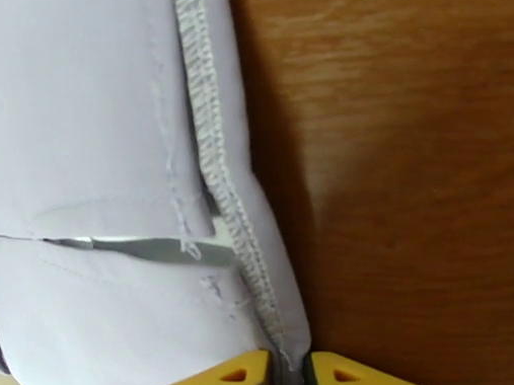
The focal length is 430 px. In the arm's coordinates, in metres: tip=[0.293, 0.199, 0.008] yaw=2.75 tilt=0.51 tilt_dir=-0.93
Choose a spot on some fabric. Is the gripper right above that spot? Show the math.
Fabric: at (54, 130)
Where the gripper would land: (310, 352)
Gap right in the image ≈ -0.072 m
Gap up in the image ≈ 0.049 m
Image right, in the arm's axes = (cos(yaw), sin(yaw)) = (cos(2.75), sin(2.75)) = (-0.924, 0.382)
Image up, in the arm's axes = (-sin(yaw), cos(yaw)) = (-0.382, -0.924)
Move = gap right × image right + gap up × image up = -0.072 × (-0.924, 0.382) + 0.049 × (-0.382, -0.924) = (0.048, -0.073) m
Goal = tip + move = (0.293, 0.199) + (0.048, -0.073) = (0.341, 0.126) m
Distance to move = √(0.048² + (-0.073)²) = 0.087 m
Lined up (within 0.02 m)? 0.087 ≥ 0.02, so no
